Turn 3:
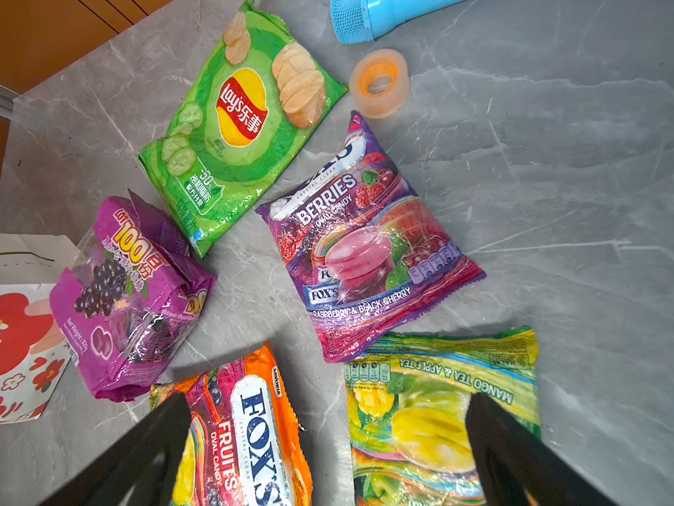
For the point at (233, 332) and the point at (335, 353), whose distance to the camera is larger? The point at (233, 332).
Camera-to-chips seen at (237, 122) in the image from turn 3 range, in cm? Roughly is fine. 31 cm.
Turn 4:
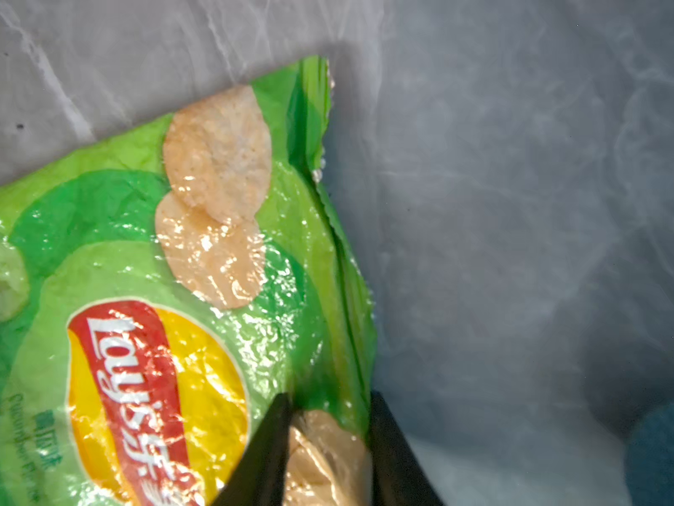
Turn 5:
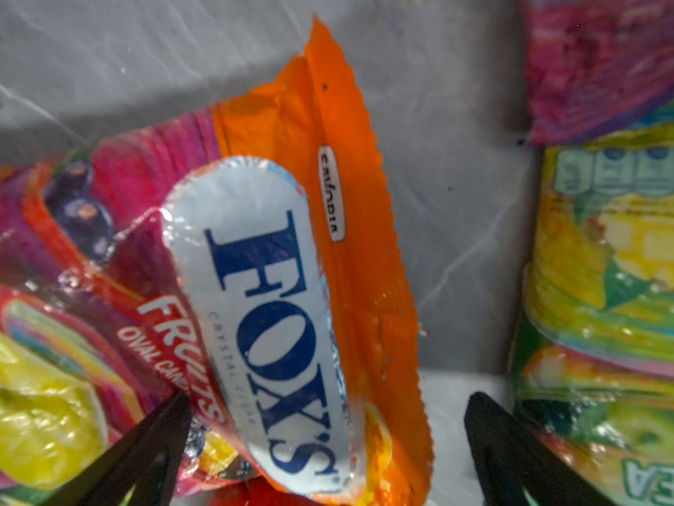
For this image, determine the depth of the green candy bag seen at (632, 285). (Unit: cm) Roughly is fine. 8 cm.
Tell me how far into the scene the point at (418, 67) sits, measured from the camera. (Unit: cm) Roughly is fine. 8 cm.
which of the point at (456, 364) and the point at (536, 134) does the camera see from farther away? The point at (456, 364).
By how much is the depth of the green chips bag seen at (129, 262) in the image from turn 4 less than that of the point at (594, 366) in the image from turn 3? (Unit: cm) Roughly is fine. 10 cm.
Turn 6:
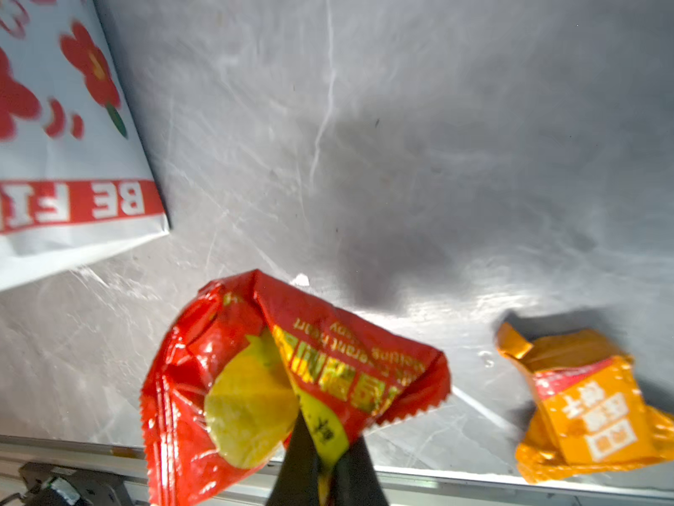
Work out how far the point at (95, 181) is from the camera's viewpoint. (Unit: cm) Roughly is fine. 14 cm.
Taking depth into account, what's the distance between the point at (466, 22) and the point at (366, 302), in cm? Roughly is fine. 12 cm.
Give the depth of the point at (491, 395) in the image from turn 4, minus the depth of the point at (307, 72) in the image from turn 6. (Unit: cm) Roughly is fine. -4 cm.
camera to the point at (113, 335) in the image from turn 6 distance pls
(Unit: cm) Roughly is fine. 23 cm.
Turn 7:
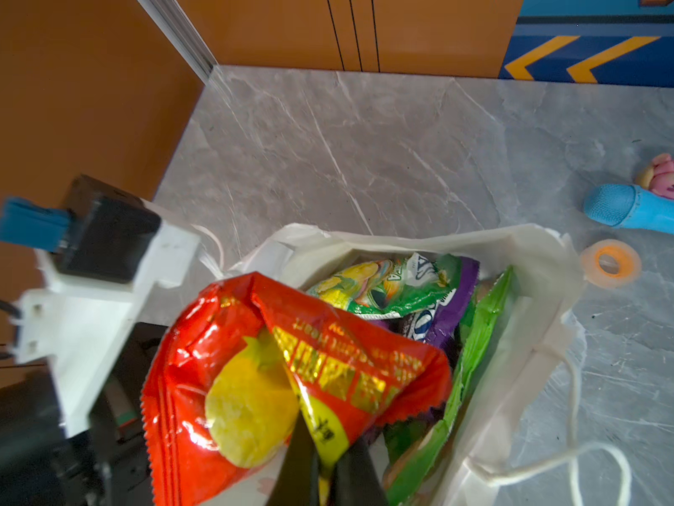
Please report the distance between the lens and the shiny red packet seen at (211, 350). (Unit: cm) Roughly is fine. 8 cm.
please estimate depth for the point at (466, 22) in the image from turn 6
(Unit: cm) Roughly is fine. 11 cm.
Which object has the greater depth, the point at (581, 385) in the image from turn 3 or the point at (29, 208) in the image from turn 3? The point at (29, 208) in the image from turn 3.
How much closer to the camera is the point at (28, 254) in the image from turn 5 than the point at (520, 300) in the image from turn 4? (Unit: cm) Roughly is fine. 3 cm.
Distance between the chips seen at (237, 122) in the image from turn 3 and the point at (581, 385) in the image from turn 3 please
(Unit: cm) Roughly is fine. 36 cm.
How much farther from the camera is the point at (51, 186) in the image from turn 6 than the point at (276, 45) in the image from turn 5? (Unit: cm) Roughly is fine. 4 cm.
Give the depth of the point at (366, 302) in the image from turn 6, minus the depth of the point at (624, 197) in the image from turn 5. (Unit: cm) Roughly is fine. 8 cm.
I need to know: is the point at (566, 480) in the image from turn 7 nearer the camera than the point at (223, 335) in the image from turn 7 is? Nope.
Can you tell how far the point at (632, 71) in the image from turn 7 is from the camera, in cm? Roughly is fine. 41 cm.
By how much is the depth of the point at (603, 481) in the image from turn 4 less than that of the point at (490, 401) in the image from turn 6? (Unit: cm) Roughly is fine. 6 cm.
